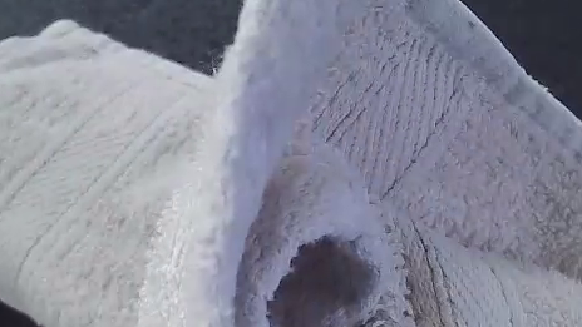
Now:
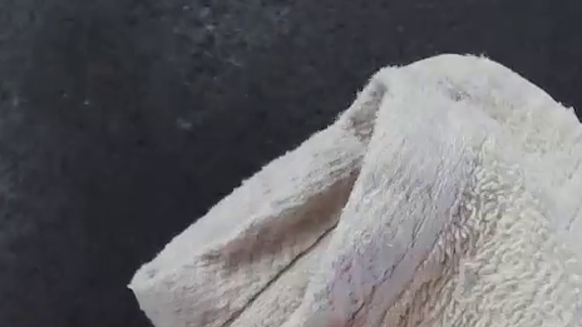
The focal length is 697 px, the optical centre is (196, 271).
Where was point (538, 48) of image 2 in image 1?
out of view
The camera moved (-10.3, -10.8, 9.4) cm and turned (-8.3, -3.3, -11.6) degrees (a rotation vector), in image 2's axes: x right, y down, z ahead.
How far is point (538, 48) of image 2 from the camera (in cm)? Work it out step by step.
In image 1: out of view, so can't triangulate
Depth: about 16.5 cm
